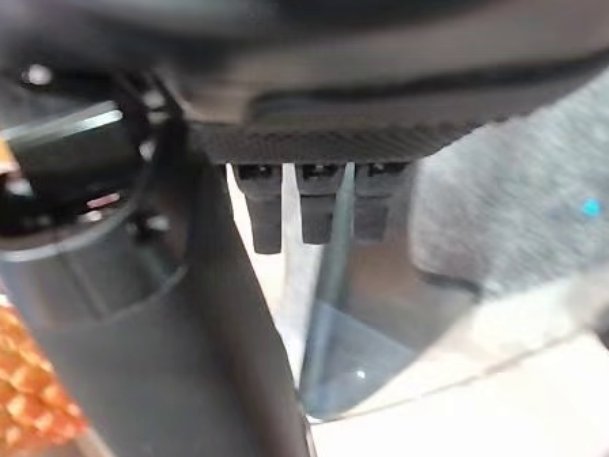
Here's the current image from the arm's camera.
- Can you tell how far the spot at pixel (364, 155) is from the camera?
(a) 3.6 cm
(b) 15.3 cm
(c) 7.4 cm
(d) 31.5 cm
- (c)
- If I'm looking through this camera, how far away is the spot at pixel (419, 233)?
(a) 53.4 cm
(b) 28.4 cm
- (b)
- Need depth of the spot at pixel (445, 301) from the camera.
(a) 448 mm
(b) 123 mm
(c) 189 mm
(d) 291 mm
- (d)
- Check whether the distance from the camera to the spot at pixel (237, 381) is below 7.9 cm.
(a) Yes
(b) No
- (a)
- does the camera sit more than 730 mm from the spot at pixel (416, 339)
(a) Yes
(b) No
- (b)
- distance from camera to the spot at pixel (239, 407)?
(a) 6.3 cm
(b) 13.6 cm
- (a)
